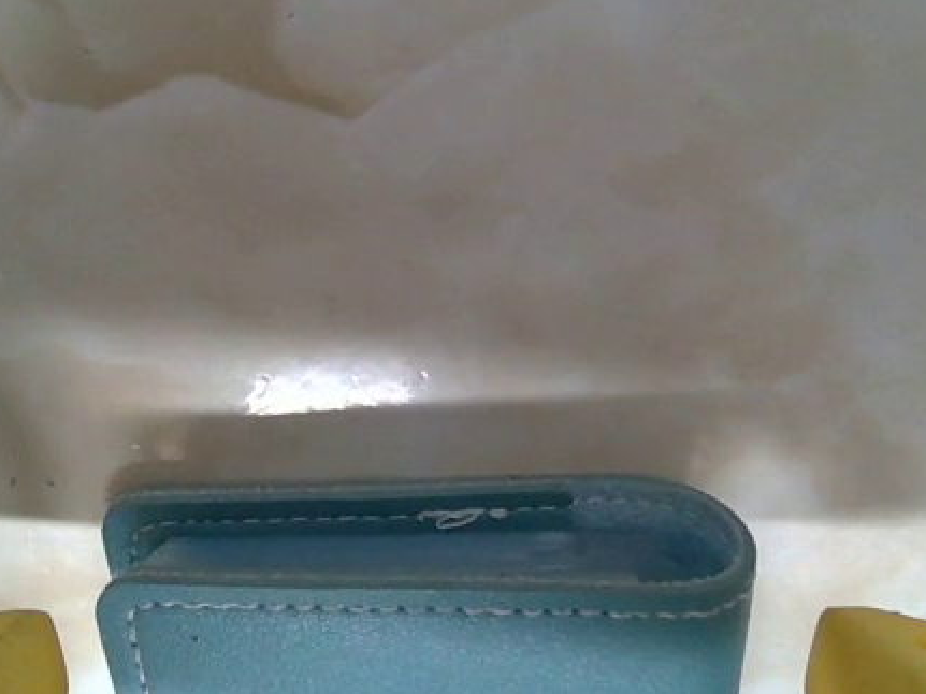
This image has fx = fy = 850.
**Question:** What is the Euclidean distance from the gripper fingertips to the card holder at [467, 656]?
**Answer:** 0.6 centimeters.

